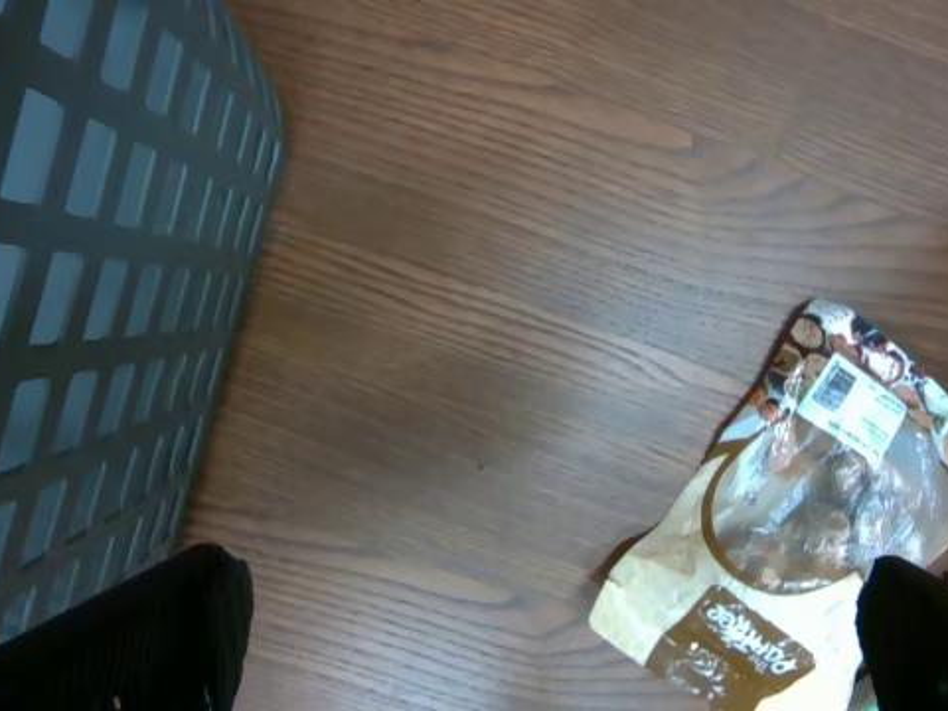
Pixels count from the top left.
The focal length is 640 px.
In reality, the white barcode label is 5.0 cm wide.
